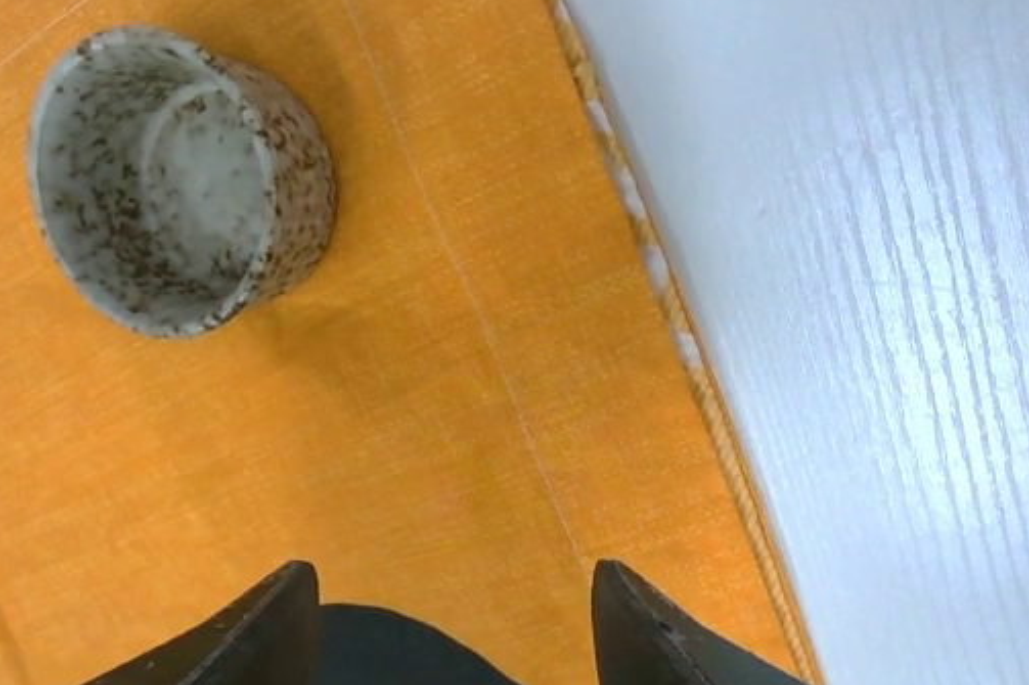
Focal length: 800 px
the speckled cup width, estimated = 7cm
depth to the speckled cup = 22cm
